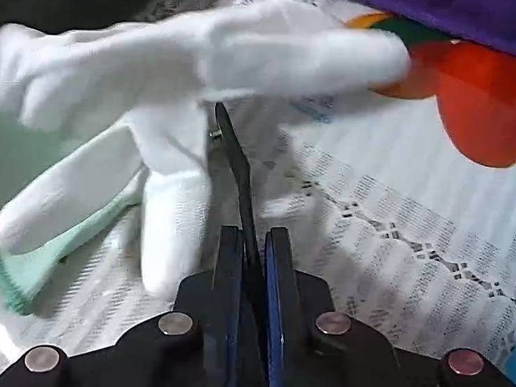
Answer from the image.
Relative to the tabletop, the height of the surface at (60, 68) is 4.7 centimeters.
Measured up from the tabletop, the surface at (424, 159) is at 0.0 centimeters.
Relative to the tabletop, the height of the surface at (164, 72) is 3.6 centimeters.
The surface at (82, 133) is 2.7 centimeters above the tabletop.
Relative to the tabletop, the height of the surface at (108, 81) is 3.9 centimeters.
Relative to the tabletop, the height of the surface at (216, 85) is 2.8 centimeters.
